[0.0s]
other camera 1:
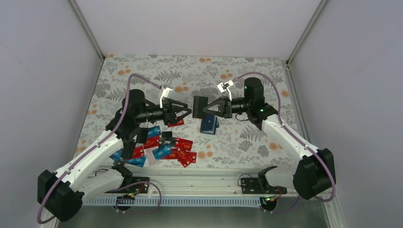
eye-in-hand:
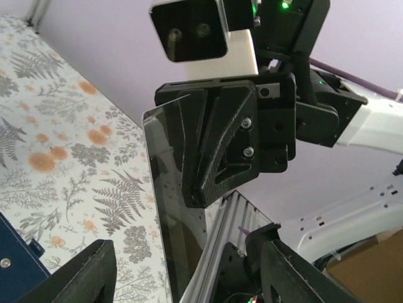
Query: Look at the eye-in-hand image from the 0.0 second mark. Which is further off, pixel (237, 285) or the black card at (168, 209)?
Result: Pixel (237, 285), by depth.
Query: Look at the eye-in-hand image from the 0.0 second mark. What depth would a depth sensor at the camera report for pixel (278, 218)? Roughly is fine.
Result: Roughly 817 mm.
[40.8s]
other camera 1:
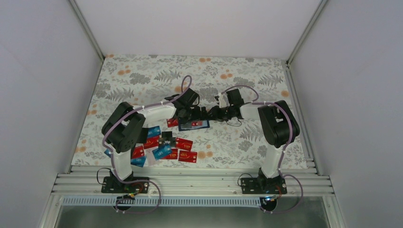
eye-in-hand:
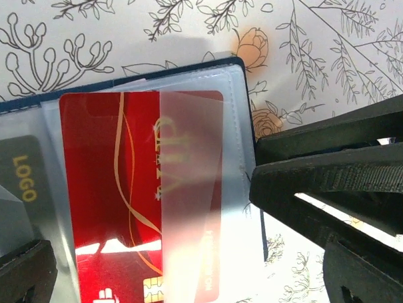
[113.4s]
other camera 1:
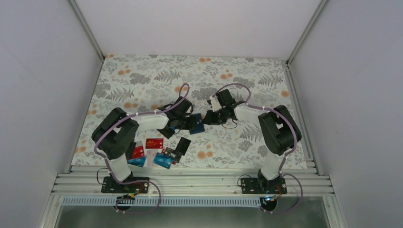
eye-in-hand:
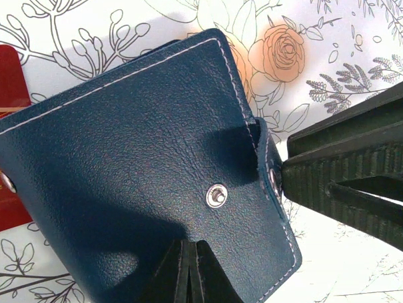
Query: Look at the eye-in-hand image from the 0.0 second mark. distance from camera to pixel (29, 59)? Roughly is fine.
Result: Maybe 612 mm.
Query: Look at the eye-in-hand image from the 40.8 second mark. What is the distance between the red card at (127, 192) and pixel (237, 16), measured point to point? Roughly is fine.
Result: About 86 mm apart.
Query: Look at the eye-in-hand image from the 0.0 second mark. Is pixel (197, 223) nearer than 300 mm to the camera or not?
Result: Yep
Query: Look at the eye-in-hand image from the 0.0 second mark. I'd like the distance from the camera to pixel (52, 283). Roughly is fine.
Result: The camera is 63 mm from pixel (52, 283).
